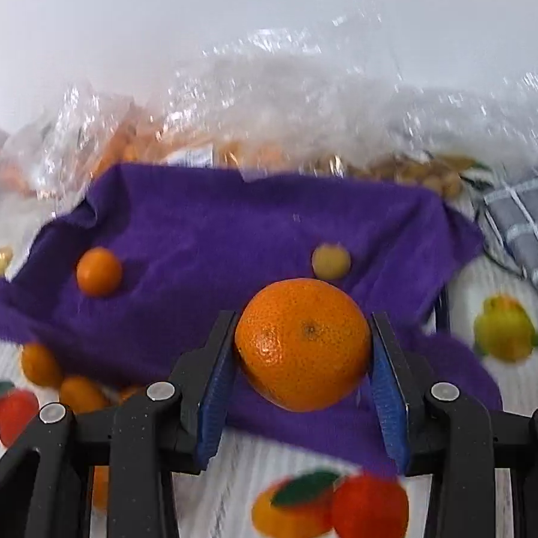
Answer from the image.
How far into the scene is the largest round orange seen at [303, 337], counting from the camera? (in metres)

about 0.095 metres

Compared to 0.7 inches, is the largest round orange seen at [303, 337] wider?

yes

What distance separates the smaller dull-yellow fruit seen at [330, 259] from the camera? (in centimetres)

about 26.3 centimetres

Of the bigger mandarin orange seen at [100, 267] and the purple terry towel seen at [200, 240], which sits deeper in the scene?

the purple terry towel

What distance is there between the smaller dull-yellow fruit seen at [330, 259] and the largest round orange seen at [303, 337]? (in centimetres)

about 16.9 centimetres

